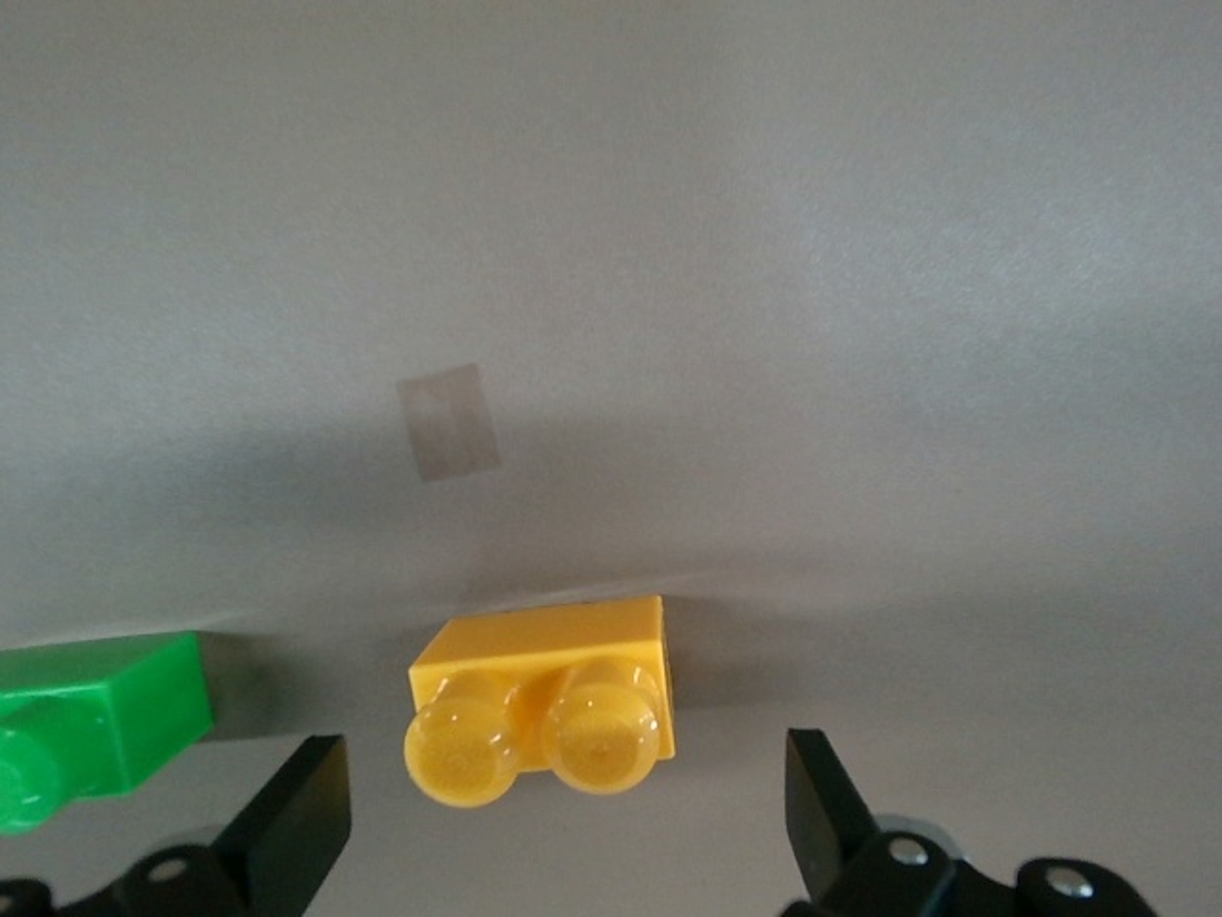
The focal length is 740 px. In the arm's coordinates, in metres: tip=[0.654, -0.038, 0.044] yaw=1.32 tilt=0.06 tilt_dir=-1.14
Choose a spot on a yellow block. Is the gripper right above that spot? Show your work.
Yellow block: at (545, 702)
Spot straight below the gripper: (570, 746)
Gap right in the image ≈ -0.008 m
Gap up in the image ≈ 0.004 m
Image right, in the arm's axes = (cos(yaw), sin(yaw)) = (cos(1.32), sin(1.32)) = (0.248, 0.969)
Image up, in the arm's axes = (-sin(yaw), cos(yaw)) = (-0.969, 0.248)
Move = gap right * image right + gap up * image up = -0.008 * (0.248, 0.969) + 0.004 * (-0.969, 0.248) = (-0.006, -0.007) m
Goal = tip + move = (0.654, -0.038) + (-0.006, -0.007) = (0.648, -0.045) m
Distance to move = sqrt((-0.006)^2 + (-0.007)^2) = 0.009 m
Lined up (within 0.02 m)? 0.009 < 0.02, so yes
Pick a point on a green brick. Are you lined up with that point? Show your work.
Green brick: at (88, 730)
Spot straight below the gripper: (570, 746)
Gap right in the image ≈ -0.121 m
Gap up in the image ≈ -0.002 m
Image right, in the arm's axes = (cos(yaw), sin(yaw)) = (cos(1.32), sin(1.32)) = (0.248, 0.969)
Image up, in the arm's axes = (-sin(yaw), cos(yaw)) = (-0.969, 0.248)
Move = gap right * image right + gap up * image up = -0.121 * (0.248, 0.969) + (-0.002) * (-0.969, 0.248) = (-0.028, -0.118) m
Goal = tip + move = (0.654, -0.038) + (-0.028, -0.118) = (0.626, -0.156) m
Distance to move = sqrt((-0.028)^2 + (-0.118)^2) = 0.121 m
Lined up (within 0.02 m)? 0.121 >= 0.02, so no
